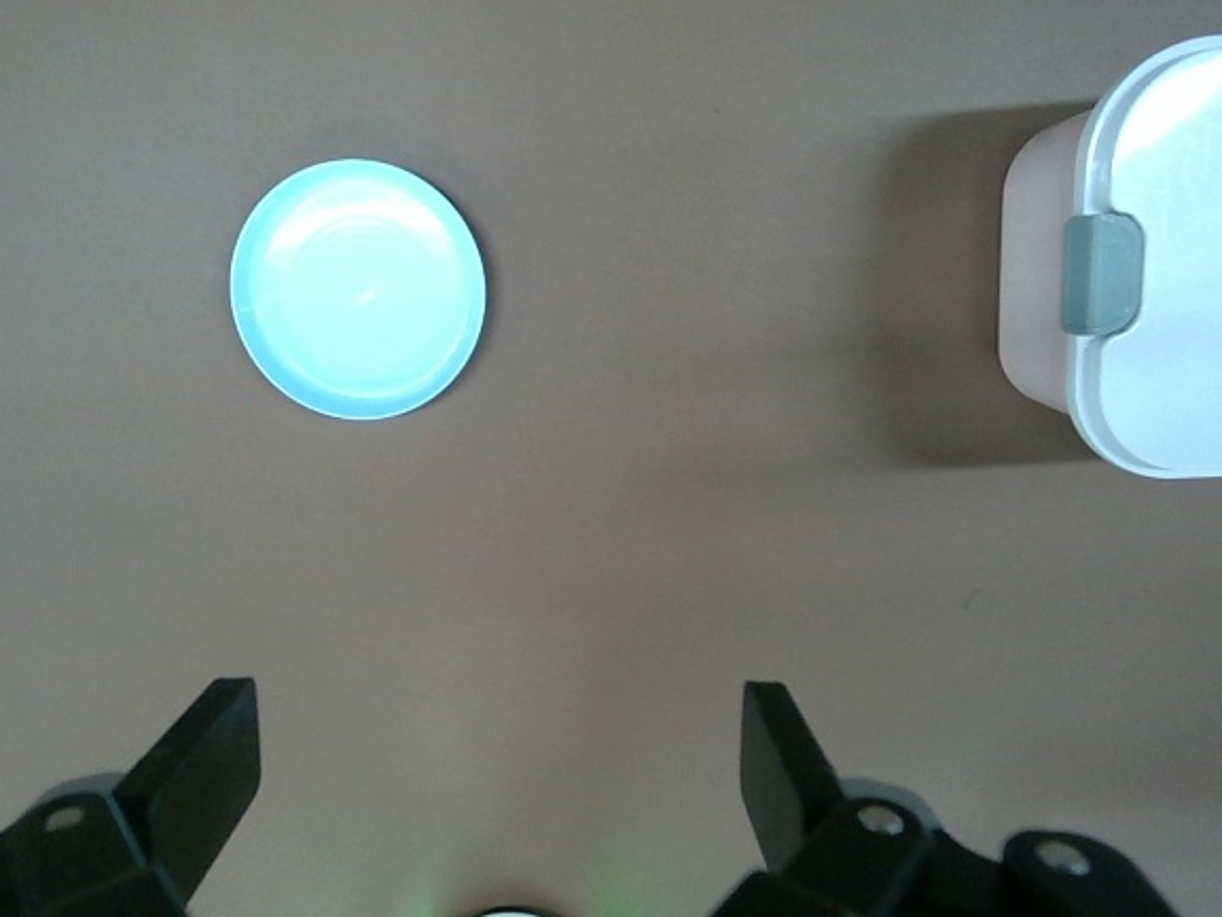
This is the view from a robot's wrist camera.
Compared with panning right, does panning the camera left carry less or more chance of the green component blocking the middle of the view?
Less

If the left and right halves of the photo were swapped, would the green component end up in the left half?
Yes

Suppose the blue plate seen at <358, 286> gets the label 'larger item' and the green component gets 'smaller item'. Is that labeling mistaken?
No

